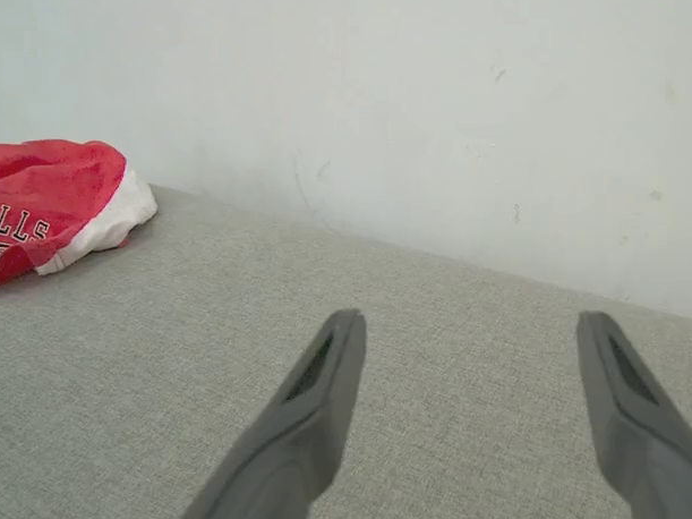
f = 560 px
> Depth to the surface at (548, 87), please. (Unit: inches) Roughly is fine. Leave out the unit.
18
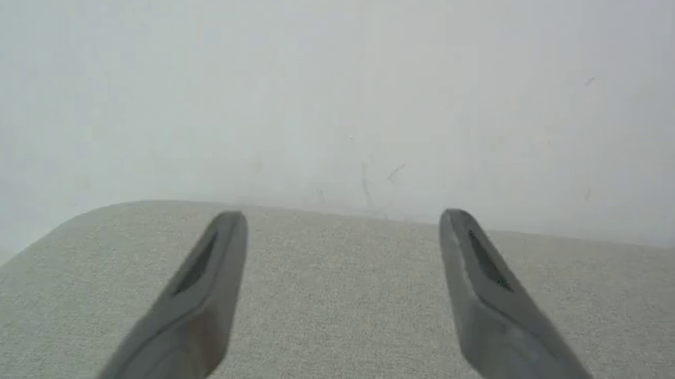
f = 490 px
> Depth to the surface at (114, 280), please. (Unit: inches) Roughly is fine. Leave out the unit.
15
